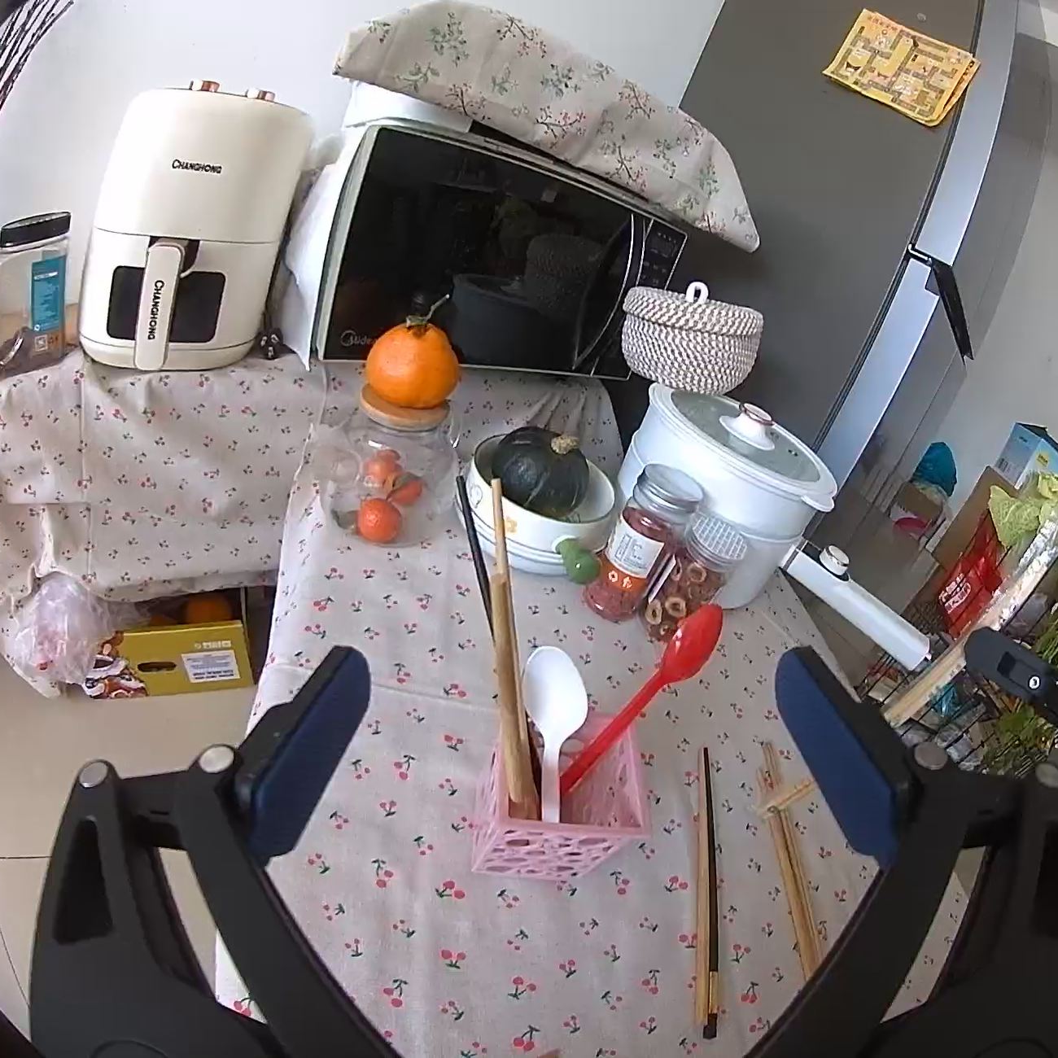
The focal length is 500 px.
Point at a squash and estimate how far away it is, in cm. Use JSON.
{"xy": [540, 468], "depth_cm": 45.9}
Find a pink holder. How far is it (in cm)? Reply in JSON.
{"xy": [603, 813], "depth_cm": 24.6}
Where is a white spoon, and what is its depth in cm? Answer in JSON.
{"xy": [553, 692], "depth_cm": 23.8}
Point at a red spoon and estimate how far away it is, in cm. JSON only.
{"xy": [684, 655], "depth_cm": 23.4}
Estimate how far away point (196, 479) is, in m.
0.429
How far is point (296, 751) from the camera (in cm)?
7.3
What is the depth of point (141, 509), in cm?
38.7
